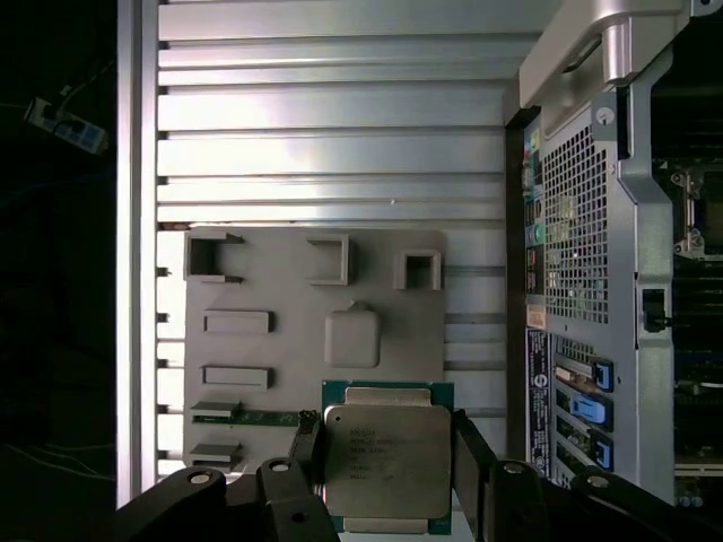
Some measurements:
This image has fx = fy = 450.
Q: Can you estimate how far the grey fixture plate at pixel (316, 260) is from the cpu at pixel (382, 457)?
A. 24.3 centimeters B. 11.7 centimeters C. 5.6 centimeters
A: A
Q: Can you estimate how far the point at (25, 185) is from the point at (251, 425)?
A. 207.4 centimeters B. 127.5 centimeters
A: B
Q: Can you estimate how far the point at (257, 35) is from the point at (124, 113)?
A. 100.5 centimeters B. 26.3 centimeters C. 13.4 centimeters D. 51.4 centimeters
A: C
Q: Can you estimate how far the point at (123, 460) is from the point at (70, 209)?
A. 47.0 centimeters B. 71.5 centimeters C. 108.7 centimeters D. 165.3 centimeters
A: C
Q: So how far away from us is the cpu at pixel (382, 457) in this picture?
A. 9.8 centimeters B. 6.6 centimeters C. 22.1 centimeters D. 14.7 centimeters
A: D
Q: Which sits further from the lens, the point at (25, 185) or the grey fixture plate at pixel (316, 260)?
A. the grey fixture plate at pixel (316, 260) B. the point at (25, 185)
A: B
